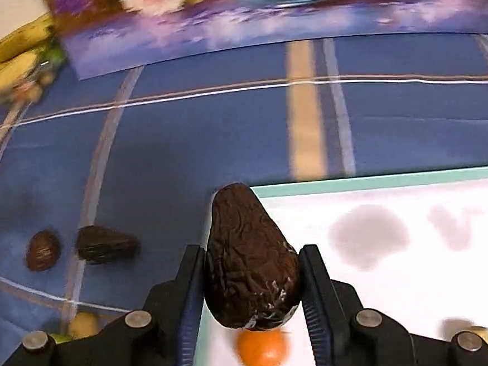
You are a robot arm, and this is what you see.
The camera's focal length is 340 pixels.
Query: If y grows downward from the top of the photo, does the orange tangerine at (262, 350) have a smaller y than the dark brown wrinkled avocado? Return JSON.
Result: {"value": "no"}
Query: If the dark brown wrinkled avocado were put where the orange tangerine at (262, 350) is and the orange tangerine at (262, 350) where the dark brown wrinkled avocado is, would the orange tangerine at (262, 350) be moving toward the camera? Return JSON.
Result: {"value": "yes"}
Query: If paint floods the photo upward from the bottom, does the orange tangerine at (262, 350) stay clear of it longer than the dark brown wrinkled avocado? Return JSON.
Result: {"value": "no"}
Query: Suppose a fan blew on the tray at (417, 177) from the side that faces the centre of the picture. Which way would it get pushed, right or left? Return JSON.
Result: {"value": "right"}
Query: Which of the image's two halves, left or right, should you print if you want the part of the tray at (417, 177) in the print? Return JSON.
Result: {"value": "right"}
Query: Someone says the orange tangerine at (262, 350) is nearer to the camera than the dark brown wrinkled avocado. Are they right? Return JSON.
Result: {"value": "no"}
